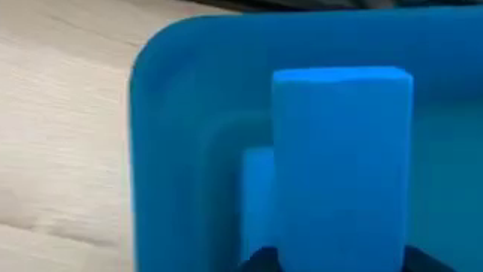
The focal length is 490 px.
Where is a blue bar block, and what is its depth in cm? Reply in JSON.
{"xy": [340, 106], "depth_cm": 8.6}
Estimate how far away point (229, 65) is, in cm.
12.8
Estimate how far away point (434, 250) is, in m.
0.184
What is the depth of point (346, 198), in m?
0.090
